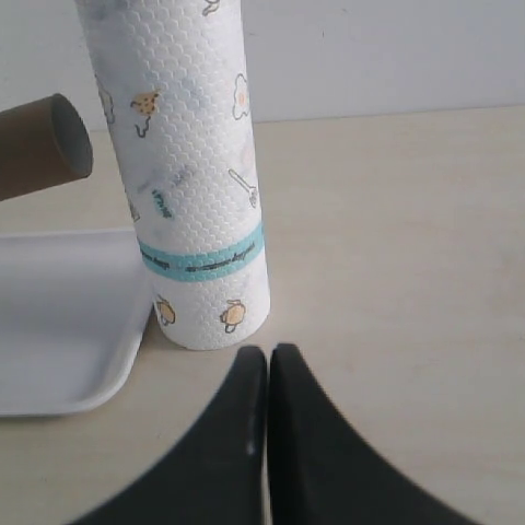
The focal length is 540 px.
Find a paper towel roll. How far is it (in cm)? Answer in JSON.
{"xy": [167, 57], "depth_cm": 25.7}
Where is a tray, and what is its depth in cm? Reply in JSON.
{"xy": [36, 317], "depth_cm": 40.6}
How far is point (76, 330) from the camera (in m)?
0.390
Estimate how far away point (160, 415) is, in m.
0.324
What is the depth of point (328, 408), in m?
0.090
